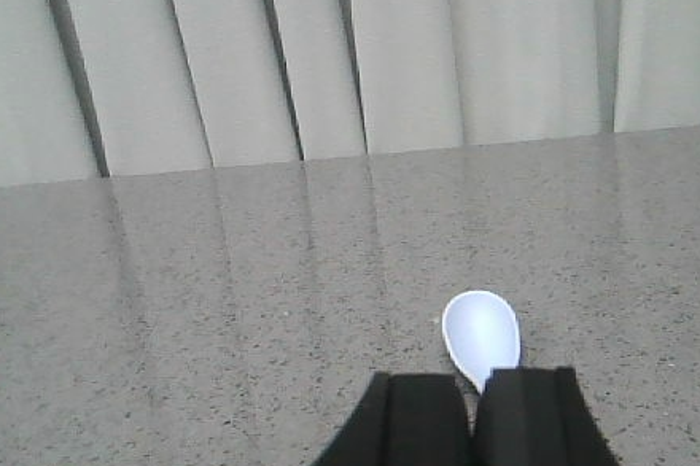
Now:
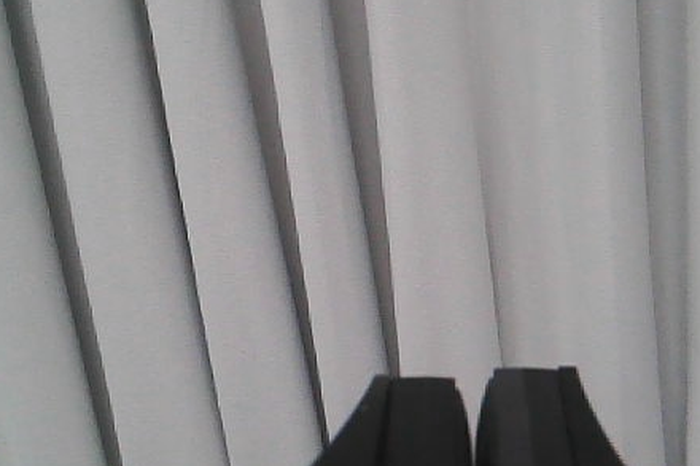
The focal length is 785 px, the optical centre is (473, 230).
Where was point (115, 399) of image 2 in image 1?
[74, 8]
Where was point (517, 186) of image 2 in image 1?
out of view
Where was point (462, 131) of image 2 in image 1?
out of view
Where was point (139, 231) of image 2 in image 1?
out of view
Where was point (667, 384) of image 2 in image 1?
[603, 4]
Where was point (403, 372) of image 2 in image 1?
out of view
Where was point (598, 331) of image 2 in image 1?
out of view
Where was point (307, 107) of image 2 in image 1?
out of view
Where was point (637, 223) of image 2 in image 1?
out of view
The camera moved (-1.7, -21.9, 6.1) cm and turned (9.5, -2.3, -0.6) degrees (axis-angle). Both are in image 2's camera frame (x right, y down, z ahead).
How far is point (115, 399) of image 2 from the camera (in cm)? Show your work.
In image 1: (74, 8)
Lens distortion: small
Without the rotation = (74, 8) rotated by (-9.5, 2.3, 0.6) degrees = (126, 143)
Disparity in y = 143 - 399 = -256 px
Pixels from centre = 143 - 230 = -87 px
Depth = (focal length × move down - pixels from centre × move ahead) / disparity = (785 × (-21.9) - (-87) × 6.1) / (-256) = (-17191.5 - (-530.7)) / (-256) = -16660.8 / (-256) = 65.1 cm
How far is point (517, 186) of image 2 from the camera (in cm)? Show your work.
In image 1: out of view, so can't triangulate
Estimated depth ≈ 66.6 cm
